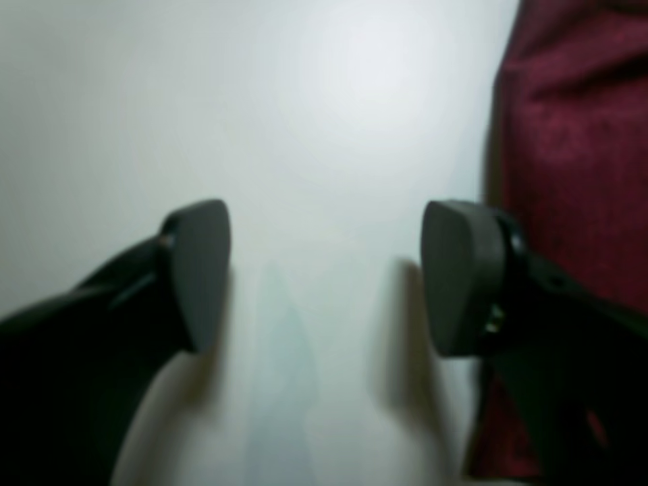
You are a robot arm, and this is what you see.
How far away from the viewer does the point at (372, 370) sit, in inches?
I'd estimate 5.0 in.
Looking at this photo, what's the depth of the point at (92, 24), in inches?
About 5.7 in.
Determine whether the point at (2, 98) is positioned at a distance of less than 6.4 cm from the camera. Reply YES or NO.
NO.
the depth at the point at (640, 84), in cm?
Its depth is about 12.6 cm.
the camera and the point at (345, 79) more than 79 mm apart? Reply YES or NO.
YES.
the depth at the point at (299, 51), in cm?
Depth: 13.8 cm.
